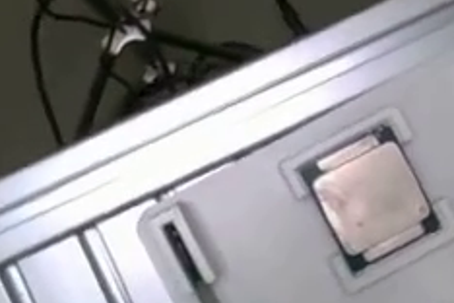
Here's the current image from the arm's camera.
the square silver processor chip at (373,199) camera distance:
33.2 centimetres.
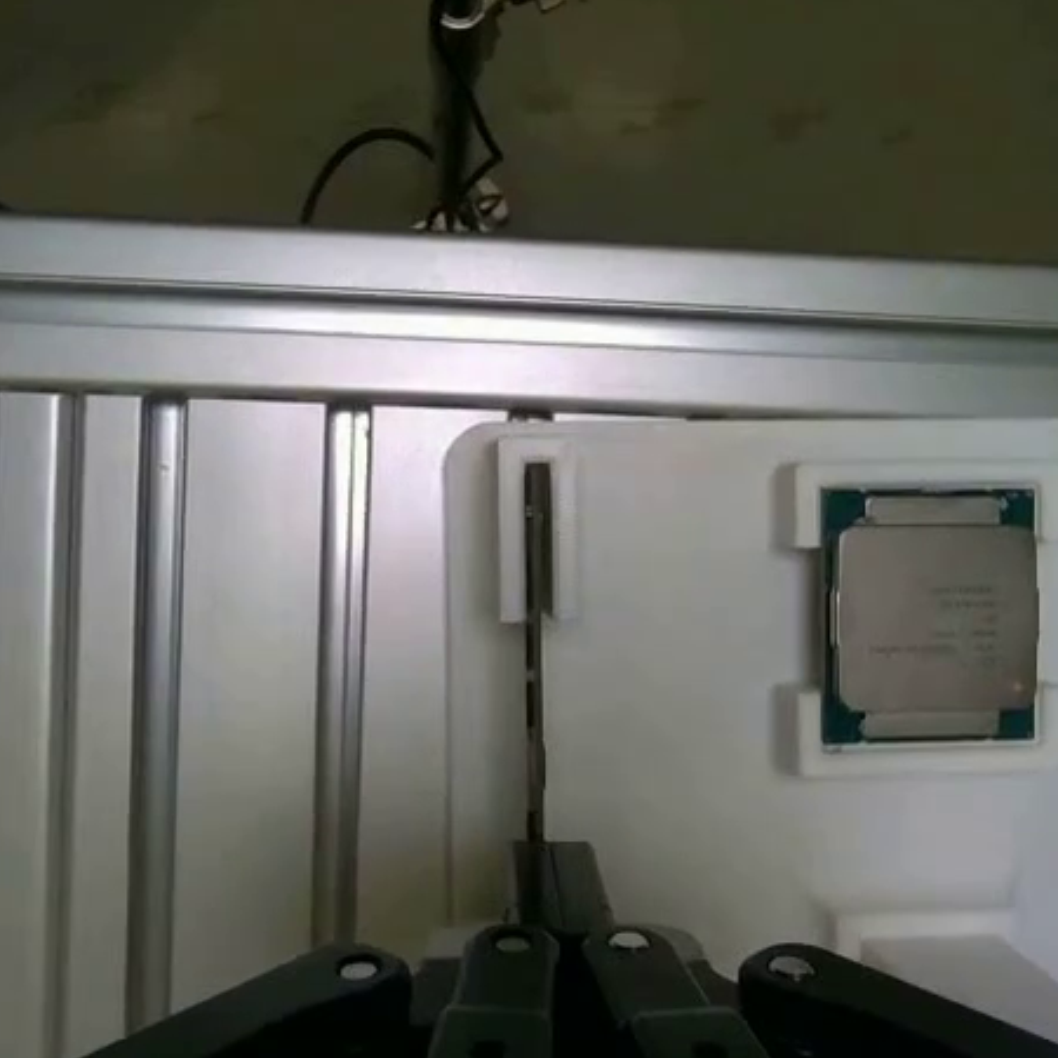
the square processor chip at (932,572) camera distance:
18.6 centimetres.
